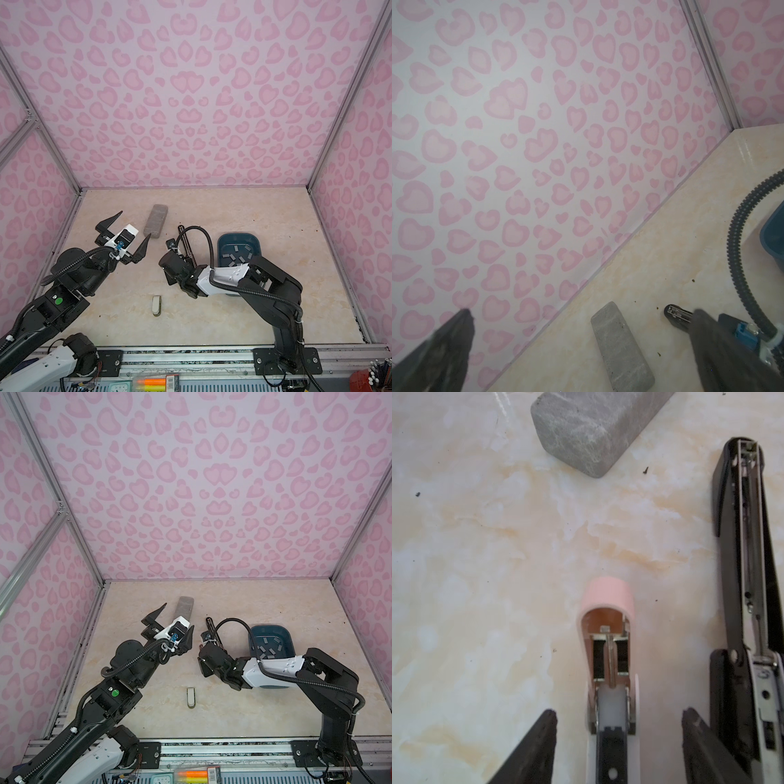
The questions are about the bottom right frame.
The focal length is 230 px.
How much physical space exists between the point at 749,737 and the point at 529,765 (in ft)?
0.303

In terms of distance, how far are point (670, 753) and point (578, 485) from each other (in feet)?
0.605

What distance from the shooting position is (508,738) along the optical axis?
136 mm

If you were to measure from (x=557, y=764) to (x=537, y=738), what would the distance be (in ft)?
0.211

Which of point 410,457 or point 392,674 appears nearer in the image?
point 392,674

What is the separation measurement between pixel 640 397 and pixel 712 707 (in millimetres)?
206

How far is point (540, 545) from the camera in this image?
0.581 feet

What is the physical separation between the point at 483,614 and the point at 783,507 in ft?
0.745

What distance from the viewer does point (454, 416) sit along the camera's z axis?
24.4 cm

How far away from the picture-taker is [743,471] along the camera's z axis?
0.138 meters

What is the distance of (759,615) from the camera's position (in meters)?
0.110

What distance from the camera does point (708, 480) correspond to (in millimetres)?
174

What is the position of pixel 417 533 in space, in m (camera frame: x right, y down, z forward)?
(-0.130, -0.040, 0.199)

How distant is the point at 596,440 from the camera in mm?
162

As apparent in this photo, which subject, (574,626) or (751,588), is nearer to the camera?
(751,588)

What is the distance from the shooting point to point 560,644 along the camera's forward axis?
0.489 feet

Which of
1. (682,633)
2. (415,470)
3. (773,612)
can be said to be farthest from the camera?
(415,470)

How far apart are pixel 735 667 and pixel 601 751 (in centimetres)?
7.7

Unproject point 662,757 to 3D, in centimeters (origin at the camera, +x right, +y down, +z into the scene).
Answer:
(4.0, 8.5, 11.9)

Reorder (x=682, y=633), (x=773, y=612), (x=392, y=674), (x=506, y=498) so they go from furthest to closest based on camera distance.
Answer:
(x=506, y=498)
(x=392, y=674)
(x=682, y=633)
(x=773, y=612)

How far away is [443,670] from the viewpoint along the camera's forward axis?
0.156 metres

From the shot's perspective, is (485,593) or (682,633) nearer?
(682,633)

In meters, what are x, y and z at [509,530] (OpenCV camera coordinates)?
(-0.058, -0.041, 0.186)
